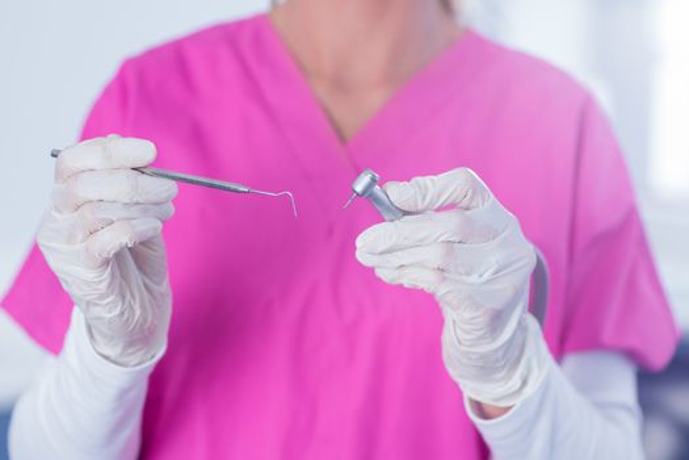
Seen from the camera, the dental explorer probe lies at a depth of 79 cm.
